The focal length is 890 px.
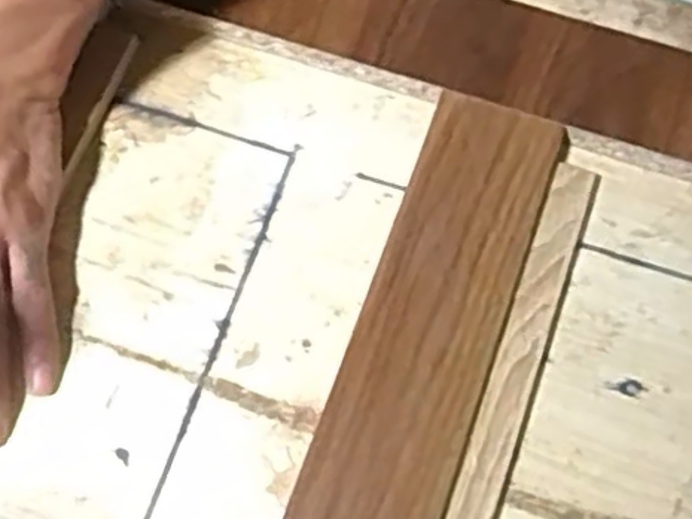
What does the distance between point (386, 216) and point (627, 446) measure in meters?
0.150

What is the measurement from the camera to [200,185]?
427mm

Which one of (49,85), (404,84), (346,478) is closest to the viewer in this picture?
(346,478)

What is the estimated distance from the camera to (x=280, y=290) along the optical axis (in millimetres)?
407

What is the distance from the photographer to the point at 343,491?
1.169 feet

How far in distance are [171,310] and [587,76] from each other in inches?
8.93

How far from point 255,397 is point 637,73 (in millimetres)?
242

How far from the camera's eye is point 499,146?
0.422 metres

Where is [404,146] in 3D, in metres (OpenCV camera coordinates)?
(0.028, -0.054, 0.437)

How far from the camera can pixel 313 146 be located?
43.5cm

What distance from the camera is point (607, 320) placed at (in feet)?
1.329

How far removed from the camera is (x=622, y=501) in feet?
1.217

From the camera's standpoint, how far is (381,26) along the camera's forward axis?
17.47 inches

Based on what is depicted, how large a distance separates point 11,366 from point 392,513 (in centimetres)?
17.4

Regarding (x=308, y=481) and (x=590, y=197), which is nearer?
(x=308, y=481)

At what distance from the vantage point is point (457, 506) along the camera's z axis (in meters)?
0.361

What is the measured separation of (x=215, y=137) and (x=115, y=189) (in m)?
0.055

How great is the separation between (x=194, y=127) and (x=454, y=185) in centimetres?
13.1

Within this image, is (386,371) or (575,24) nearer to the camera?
(386,371)

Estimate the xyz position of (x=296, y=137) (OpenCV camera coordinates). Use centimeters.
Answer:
(-2.4, -5.9, 43.8)

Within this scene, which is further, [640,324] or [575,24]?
[575,24]

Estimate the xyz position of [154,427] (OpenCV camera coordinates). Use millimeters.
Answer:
(-84, 73, 382)

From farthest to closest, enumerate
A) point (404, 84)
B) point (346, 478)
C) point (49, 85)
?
point (404, 84), point (49, 85), point (346, 478)
